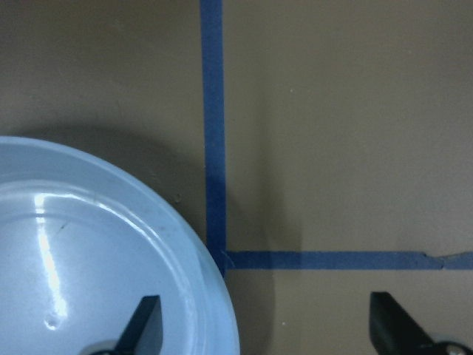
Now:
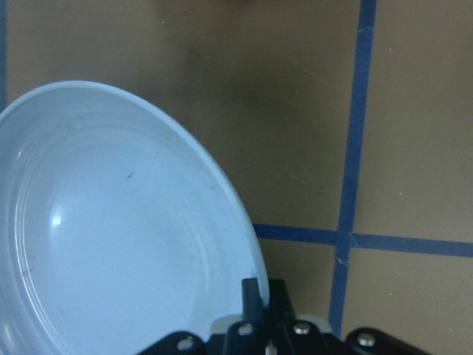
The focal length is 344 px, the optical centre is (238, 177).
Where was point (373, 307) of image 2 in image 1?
[265, 341]
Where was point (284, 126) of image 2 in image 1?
[118, 117]
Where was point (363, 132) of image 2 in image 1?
[224, 116]
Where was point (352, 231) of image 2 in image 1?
[226, 249]
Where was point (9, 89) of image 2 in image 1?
out of view
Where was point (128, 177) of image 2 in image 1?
out of view
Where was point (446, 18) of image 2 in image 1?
out of view
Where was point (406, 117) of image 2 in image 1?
[280, 91]
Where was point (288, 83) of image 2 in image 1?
[115, 58]
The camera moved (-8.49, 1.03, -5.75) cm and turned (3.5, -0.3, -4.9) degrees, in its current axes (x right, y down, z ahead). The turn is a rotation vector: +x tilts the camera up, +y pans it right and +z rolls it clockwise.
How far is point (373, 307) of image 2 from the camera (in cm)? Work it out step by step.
Match in image 1: (265, 341)
Lens distortion: small
With the camera's turn undone = (265, 341) rotated by (-3.5, 0.3, 4.9) degrees = (252, 370)
Disparity in x = 252 - 373 = -121 px
Pixels from centre = 252 - 238 = 14 px
Depth = (focal length × move right - pixels from centre × move ahead) / disparity = (344 × (-8.49) - 14 × (-5.75)) / (-121) = (-2920.56 - (-80.5)) / (-121) = -2840.06 / (-121) = 23.5 cm
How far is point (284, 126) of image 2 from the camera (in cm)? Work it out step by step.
Match in image 1: (118, 117)
Lens distortion: small
With the camera's turn undone = (118, 117) rotated by (-3.5, 0.3, 4.9) degrees = (126, 129)
Disparity in x = 126 - 284 = -158 px
Pixels from centre = 126 - 238 = -112 px
Depth = (focal length × move right - pixels from centre × move ahead) / disparity = (344 × (-8.49) - (-112) × (-5.75)) / (-158) = (-2920.56 - 644) / (-158) = -3564.56 / (-158) = 22.6 cm
